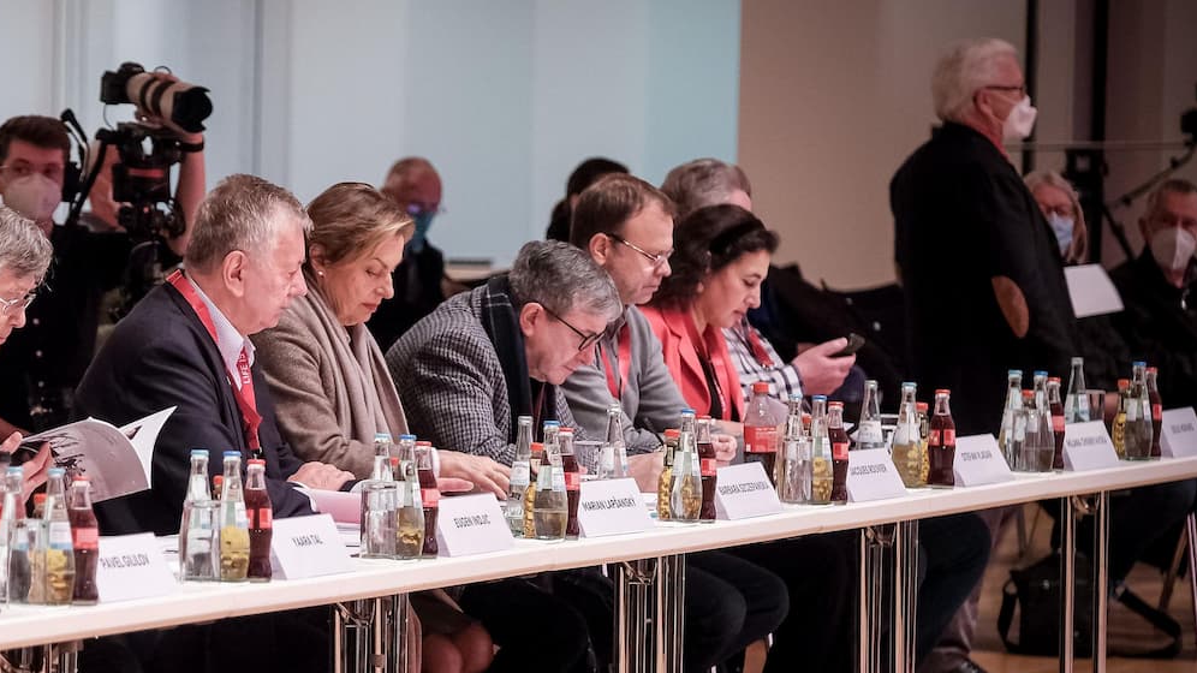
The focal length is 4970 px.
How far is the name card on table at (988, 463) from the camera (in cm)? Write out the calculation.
Edges: (954, 473), (1015, 473)
Real size ≈ 13.0 cm
Apparent size = 1015 − 954 = 61 px
Distance from the camera = focal length × real size / apparent size = 4970 × 13.0 / 61 = 1059.2 cm
